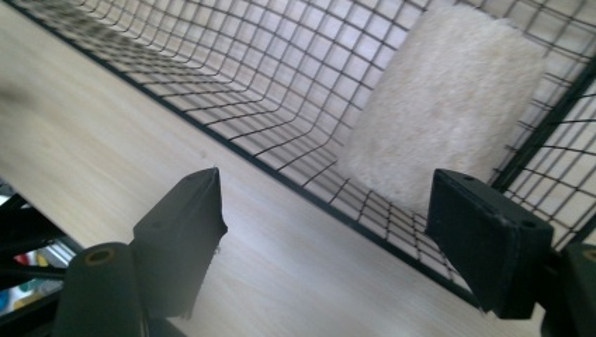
Taking the basket seen at (263, 68) as reference, does the pale fuzzy block seen at (451, 96) lie to the right or left of it in the picture?
right
which direction in depth does the pale fuzzy block seen at (451, 96) travel to get to the basket seen at (263, 68): farther from the camera or closer to it?
farther
The pale fuzzy block seen at (451, 96) wider than 0.023 m?
Yes
